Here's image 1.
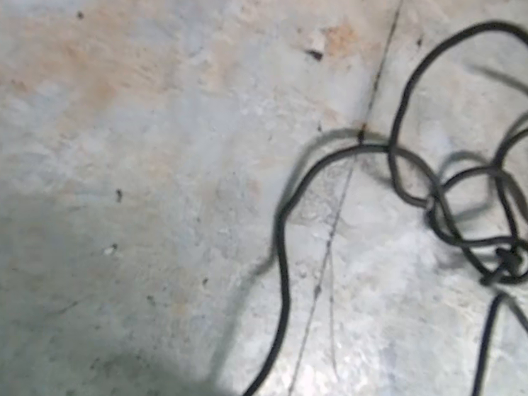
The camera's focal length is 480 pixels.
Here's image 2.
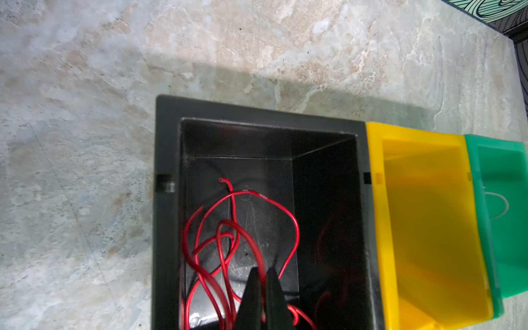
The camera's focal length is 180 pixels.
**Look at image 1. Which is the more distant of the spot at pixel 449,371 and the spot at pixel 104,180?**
the spot at pixel 449,371

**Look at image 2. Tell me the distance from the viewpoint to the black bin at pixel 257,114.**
The depth is 9.2 cm.

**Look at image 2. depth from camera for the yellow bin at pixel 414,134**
That's 13.7 cm.

